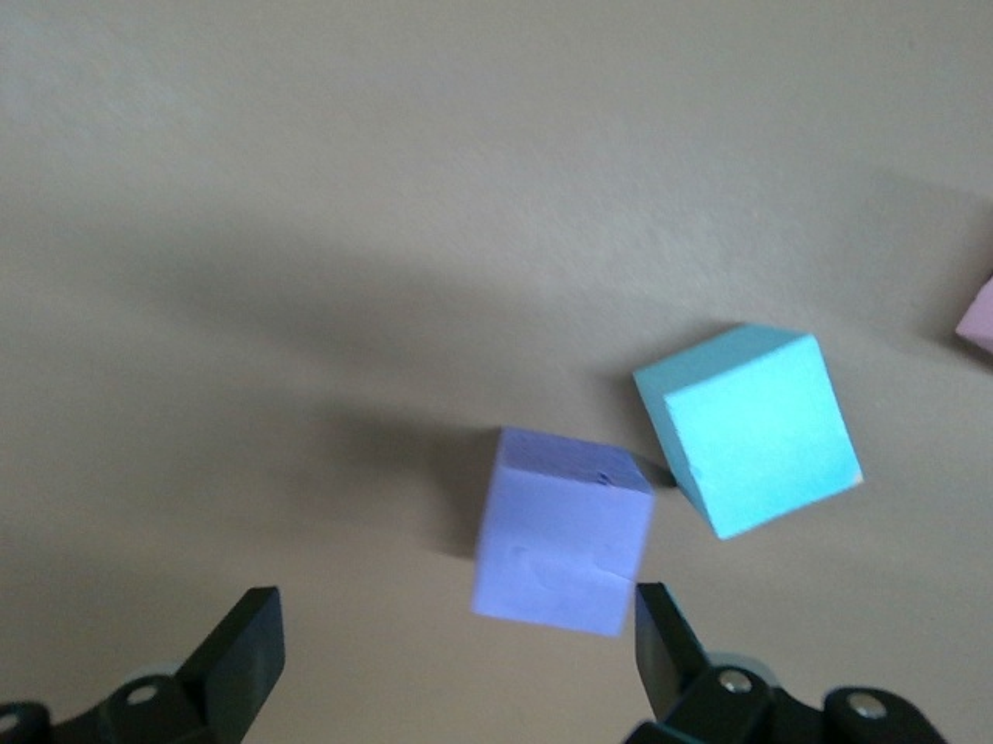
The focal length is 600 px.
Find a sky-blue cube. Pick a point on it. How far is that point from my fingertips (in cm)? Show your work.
Where the fingertips would meet: at (460, 592), depth ≈ 16.4 cm
Sky-blue cube: at (742, 406), depth ≈ 21.7 cm
Forward = object depth - fingertip depth = 21.7 - 16.4 = 5.3 cm
Right of the fingertips ≈ 9.9 cm
Down from the fingertips ≈ -4.8 cm
Total distance = √(forward² + right² + down²) = √(5.3² + 9.9² + (-4.8)²) = 12.2 cm
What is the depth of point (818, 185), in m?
0.26
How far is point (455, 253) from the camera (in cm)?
26.4
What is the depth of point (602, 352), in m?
0.27
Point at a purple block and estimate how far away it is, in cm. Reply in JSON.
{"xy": [970, 329], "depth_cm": 25.2}
